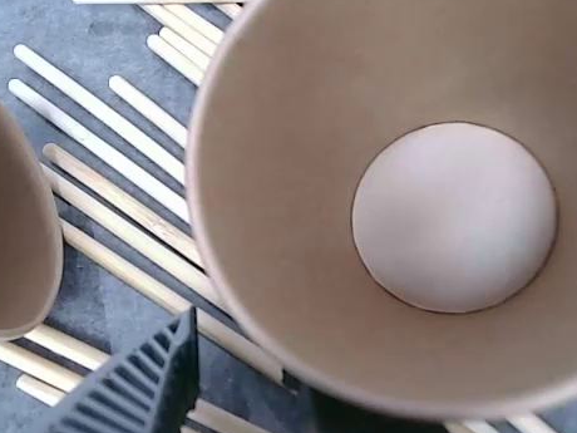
### What is the distance between the camera and the spot at pixel column 220, row 55 (metres)? No need to be exact. Digits only.
0.10

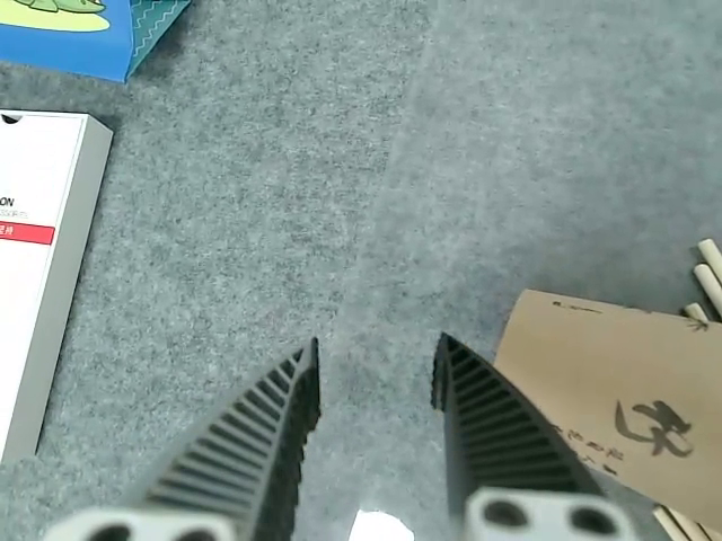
### What is the distance between the camera and the spot at pixel column 99, row 34 (metres)? No need to be exact. Digits only.
0.27

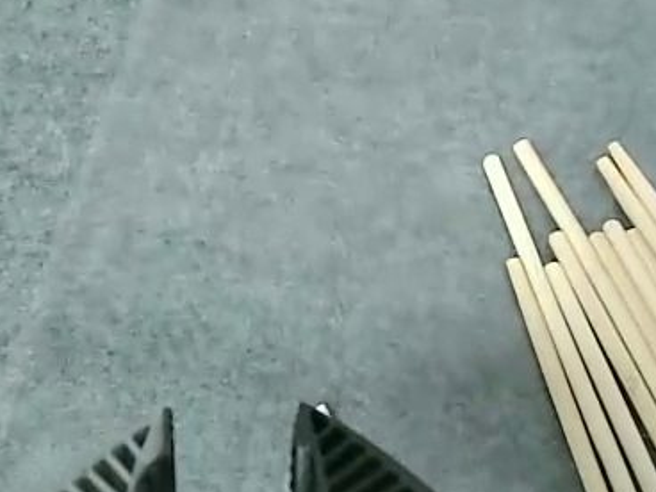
### What is the distance between the camera and the spot at pixel column 464, row 343 (metres)? No need to be exact. Digits only.
0.26

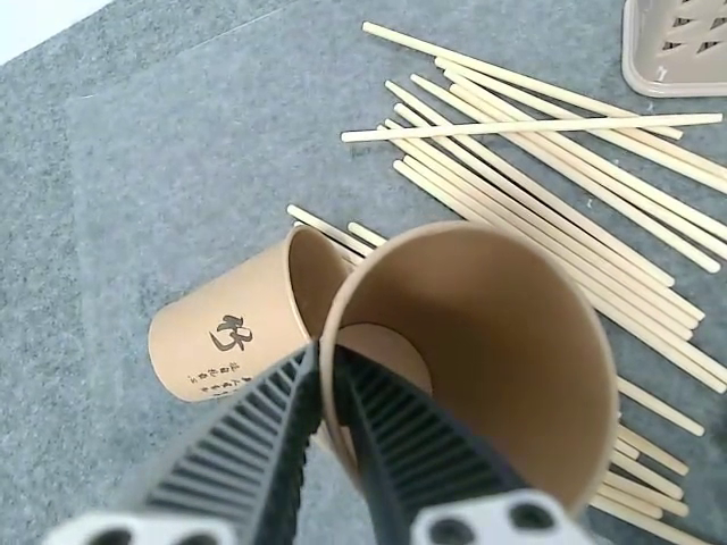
### What is the distance between the camera and the spot at pixel column 417, row 165 (metres)? No need to be exact. Digits only.
0.29

